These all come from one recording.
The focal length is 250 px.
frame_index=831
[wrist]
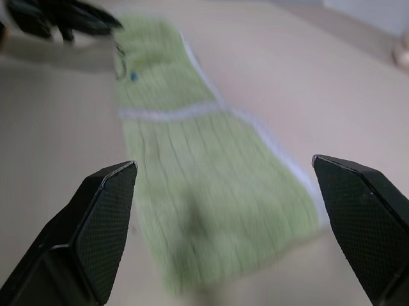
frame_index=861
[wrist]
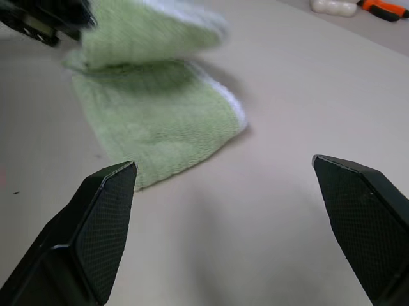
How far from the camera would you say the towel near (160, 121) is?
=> Around 23.0 cm.
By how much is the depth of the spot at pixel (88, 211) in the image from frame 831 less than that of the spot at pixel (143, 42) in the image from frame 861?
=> 14.6 cm.
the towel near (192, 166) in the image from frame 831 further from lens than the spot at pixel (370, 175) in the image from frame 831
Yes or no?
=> Yes.
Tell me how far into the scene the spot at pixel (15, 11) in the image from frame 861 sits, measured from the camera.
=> Around 17.9 cm.
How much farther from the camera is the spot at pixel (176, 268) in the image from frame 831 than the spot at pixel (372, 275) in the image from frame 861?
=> 8.0 cm.
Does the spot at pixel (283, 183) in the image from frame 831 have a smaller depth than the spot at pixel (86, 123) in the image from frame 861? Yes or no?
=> Yes.
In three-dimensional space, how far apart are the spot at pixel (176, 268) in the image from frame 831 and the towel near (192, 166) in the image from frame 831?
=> Around 7.9 cm.
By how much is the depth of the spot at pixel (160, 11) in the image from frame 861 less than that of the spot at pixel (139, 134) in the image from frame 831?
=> 3.6 cm.
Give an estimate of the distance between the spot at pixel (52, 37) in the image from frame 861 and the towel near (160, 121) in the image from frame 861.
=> Around 10.9 cm.
